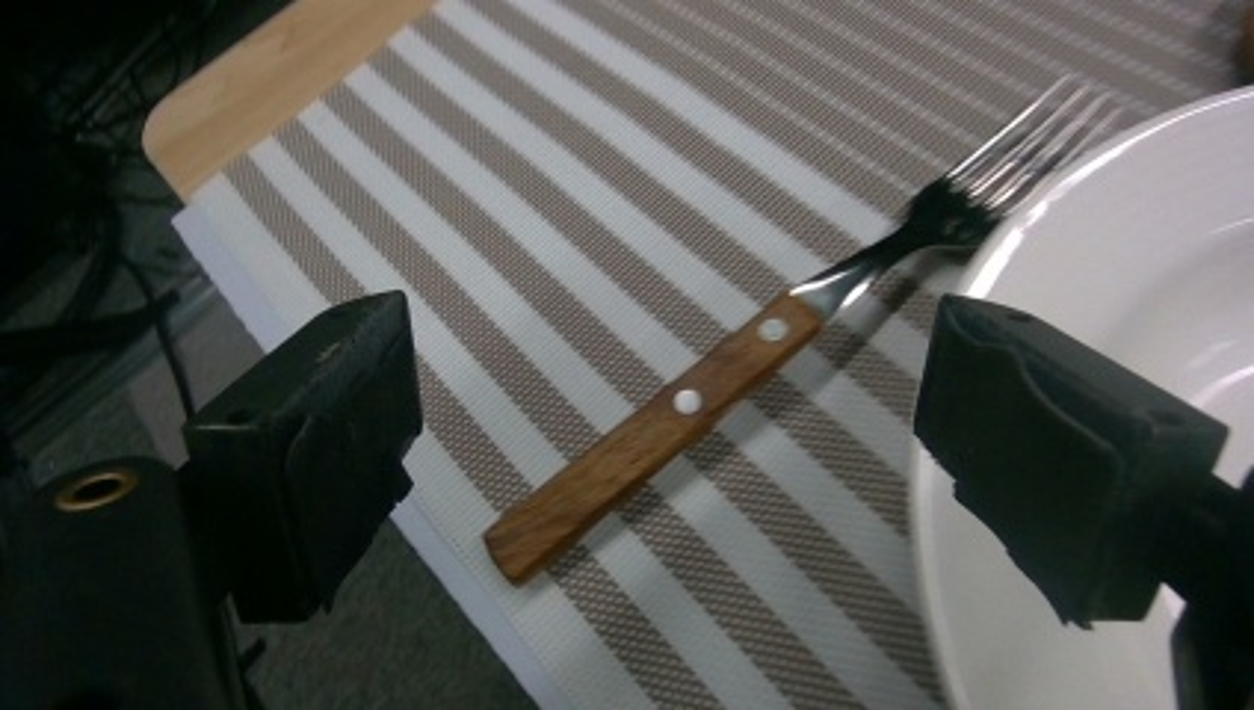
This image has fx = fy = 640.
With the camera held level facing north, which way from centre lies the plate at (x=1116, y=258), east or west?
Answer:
East
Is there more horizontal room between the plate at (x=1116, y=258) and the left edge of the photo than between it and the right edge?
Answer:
Yes
